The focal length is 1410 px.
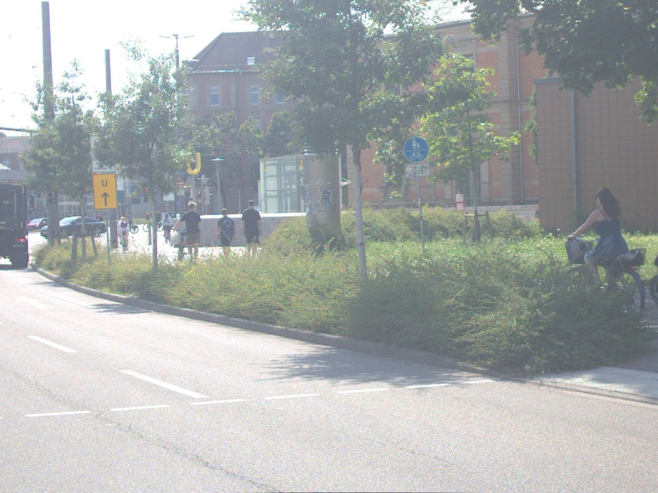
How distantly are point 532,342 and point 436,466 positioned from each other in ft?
15.9

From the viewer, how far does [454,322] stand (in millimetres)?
14999

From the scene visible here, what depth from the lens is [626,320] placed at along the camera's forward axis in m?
14.6

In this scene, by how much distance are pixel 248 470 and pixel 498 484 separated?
5.37 feet

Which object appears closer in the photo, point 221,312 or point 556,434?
point 556,434

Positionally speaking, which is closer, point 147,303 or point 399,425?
point 399,425

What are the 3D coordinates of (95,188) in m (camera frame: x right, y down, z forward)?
(-6.78, -1.67, 41.04)

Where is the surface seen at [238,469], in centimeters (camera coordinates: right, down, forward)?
(-57, 140, 890)

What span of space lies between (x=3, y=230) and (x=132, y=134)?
2382 cm

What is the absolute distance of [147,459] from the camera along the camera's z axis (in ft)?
31.1

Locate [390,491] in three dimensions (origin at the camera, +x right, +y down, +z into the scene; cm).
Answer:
(36, 142, 820)

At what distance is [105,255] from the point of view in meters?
37.8

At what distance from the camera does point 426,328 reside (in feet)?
50.6

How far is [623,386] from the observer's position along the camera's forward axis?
12.7m

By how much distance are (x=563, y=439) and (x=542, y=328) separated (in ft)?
12.9

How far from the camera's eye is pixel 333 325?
18.3 metres

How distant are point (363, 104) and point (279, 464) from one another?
393 inches

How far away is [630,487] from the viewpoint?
26.8ft

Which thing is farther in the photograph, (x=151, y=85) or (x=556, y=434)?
(x=151, y=85)

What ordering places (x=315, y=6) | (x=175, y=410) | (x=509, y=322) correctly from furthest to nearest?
1. (x=315, y=6)
2. (x=509, y=322)
3. (x=175, y=410)

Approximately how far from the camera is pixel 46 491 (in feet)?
27.6

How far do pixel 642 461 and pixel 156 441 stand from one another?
3.51 meters

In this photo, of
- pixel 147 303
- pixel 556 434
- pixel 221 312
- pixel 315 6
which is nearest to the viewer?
pixel 556 434
